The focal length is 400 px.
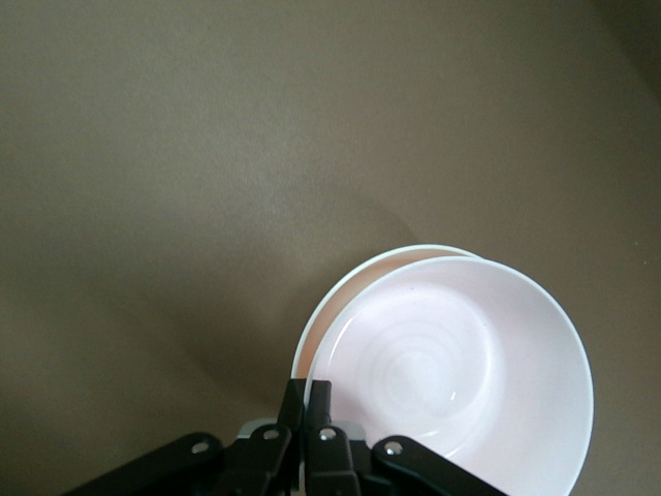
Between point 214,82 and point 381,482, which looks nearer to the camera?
point 381,482

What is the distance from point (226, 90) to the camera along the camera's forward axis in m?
0.186

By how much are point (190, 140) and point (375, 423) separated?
0.158 meters

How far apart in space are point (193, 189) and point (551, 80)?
19.9cm

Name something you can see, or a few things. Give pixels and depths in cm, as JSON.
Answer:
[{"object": "white bowl", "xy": [336, 300], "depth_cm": 19.0}]

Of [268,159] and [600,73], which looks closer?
[268,159]

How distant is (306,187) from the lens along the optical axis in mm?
196

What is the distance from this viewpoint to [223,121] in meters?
0.186

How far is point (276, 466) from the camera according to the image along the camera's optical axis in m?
0.101

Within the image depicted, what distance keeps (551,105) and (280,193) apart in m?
0.157

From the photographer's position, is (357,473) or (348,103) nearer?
(357,473)

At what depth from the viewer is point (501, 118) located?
0.701 ft

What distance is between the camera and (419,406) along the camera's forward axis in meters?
0.193

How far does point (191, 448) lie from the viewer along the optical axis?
0.108 m

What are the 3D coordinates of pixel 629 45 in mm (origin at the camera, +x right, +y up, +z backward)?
(169, 118, -227)

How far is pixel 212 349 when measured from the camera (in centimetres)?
19.2

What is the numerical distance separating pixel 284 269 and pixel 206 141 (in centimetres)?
7.0

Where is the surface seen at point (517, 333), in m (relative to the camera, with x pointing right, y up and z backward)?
(0.083, -0.036, -0.179)
